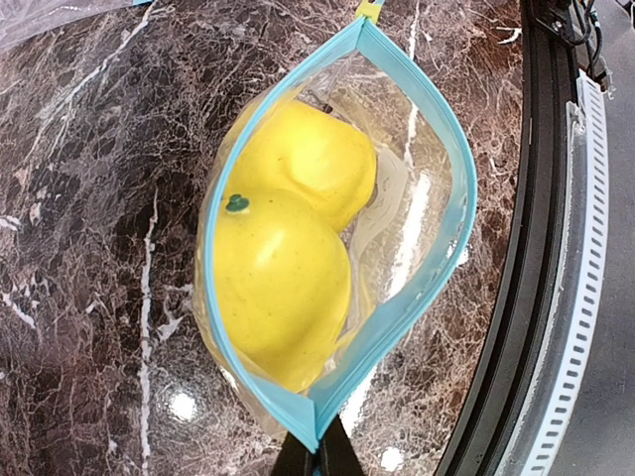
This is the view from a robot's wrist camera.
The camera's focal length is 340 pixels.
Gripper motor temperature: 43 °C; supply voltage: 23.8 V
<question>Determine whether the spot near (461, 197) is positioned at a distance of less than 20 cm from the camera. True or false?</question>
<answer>true</answer>
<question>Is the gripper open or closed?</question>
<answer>Closed, pinching the bag's rim</answer>
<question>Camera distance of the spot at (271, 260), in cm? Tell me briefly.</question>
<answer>About 10.7 cm from the camera.</answer>
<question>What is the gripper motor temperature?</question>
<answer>The gripper motor temperature is 43 °C.</answer>
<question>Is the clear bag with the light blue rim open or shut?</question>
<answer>The bag is open.</answer>
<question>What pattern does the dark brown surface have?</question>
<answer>It has a marbled pattern with pale, irregular veins.</answer>
